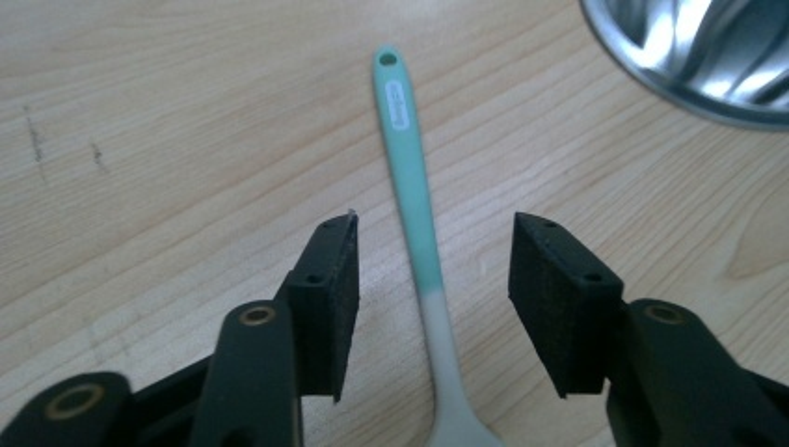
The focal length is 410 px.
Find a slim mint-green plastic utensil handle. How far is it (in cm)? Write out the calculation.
Pixel: (389, 73)
Edges: (392, 173), (425, 166)
Size in the image = sqrt((425 - 392)^2 + (173 - 166)^2) = 34 px
Real size ≈ 1.3 cm
Depth = focal length * real size / size in the image = 410 * 1.3 / 34 = 15.7 cm
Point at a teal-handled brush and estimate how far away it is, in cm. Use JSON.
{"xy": [458, 429], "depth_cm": 12.6}
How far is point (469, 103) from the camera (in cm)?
17.3
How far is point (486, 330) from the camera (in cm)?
14.1
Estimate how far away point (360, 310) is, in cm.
14.3
